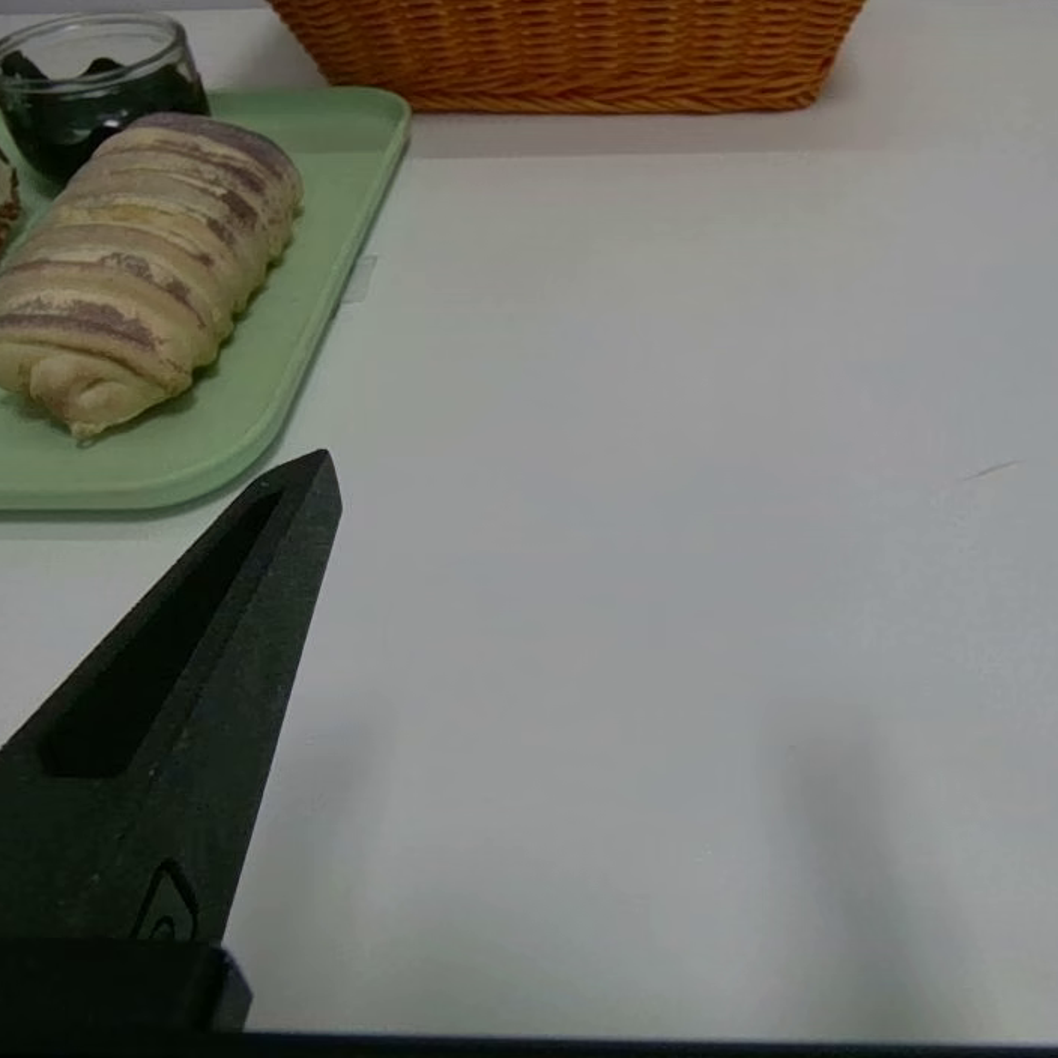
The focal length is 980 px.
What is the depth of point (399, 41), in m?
0.420
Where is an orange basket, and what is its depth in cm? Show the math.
Location: (567, 45)
Edge pixels: (302, 44), (839, 44)
Apparent size = 839 - 302 = 537 px
Real size ≈ 23.3 cm
Depth = focal length × real size / apparent size = 980 × 23.3 / 537 = 42.5 cm
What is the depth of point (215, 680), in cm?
8.3
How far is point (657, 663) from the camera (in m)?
0.227
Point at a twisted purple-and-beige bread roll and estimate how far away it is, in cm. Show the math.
Location: (133, 274)
Edge pixels: (50, 208), (230, 326)
Apparent size = √((230 - 50)² + (326 - 208)²) = 215 px
Real size ≈ 6.5 cm
Depth = focal length × real size / apparent size = 980 × 6.5 / 215 = 29.6 cm
